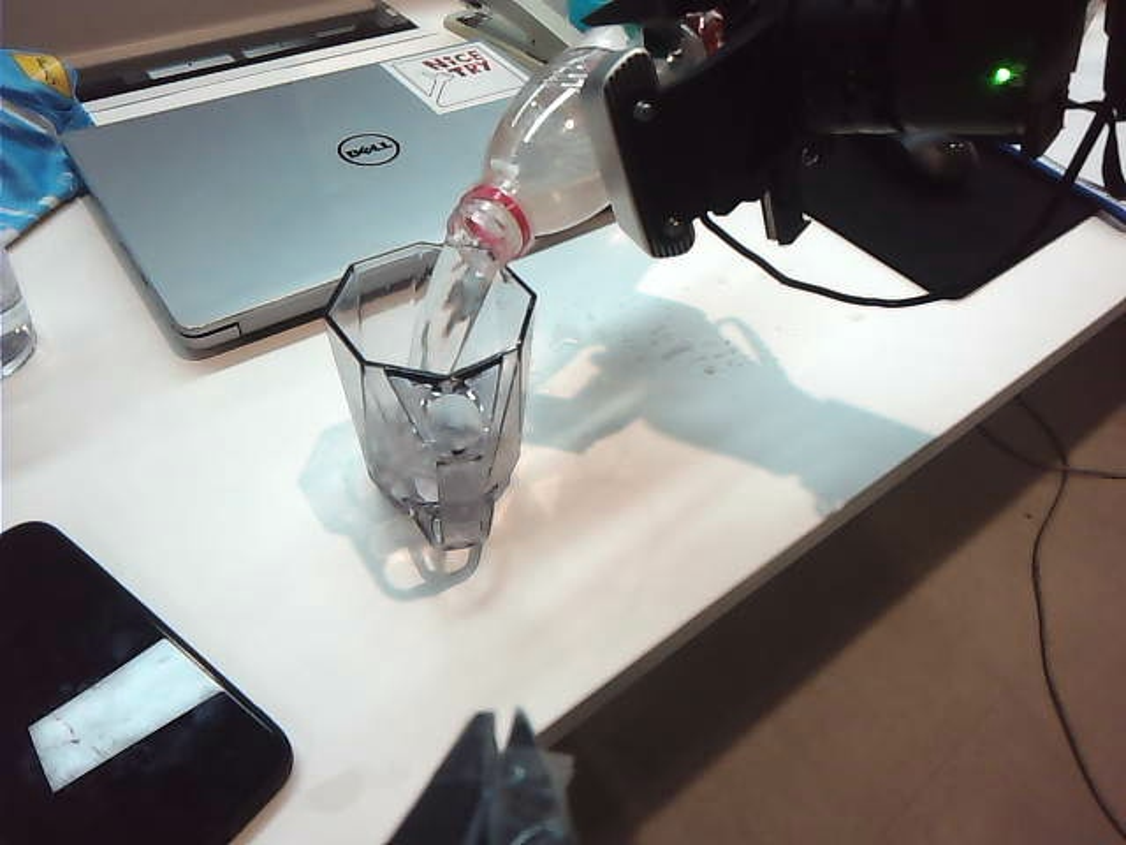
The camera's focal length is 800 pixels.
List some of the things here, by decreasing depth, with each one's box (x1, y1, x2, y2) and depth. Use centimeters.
black computer mouse: [894, 132, 980, 187]; 57.7 cm
black mouse pad: [802, 137, 1096, 299]; 54.3 cm
blue plastic bag: [0, 49, 91, 246]; 50.6 cm
grey Dell laptop: [65, 46, 523, 354]; 46.6 cm
clear drinking glass: [0, 246, 37, 377]; 39.7 cm
clear drinking glass: [325, 243, 535, 549]; 28.3 cm
black smartphone: [0, 523, 292, 845]; 28.2 cm

